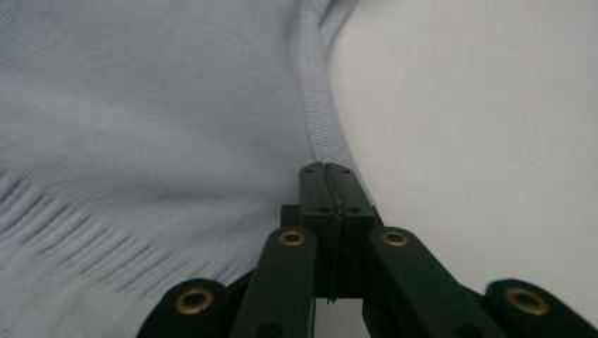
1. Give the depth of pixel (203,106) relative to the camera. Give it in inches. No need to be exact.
Estimated at 6 inches.
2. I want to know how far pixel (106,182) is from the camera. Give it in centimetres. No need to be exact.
Its depth is about 11 centimetres.
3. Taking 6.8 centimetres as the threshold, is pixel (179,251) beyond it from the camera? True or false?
True
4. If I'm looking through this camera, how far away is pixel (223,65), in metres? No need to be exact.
0.17 metres, roughly.
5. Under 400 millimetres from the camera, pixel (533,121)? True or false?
True
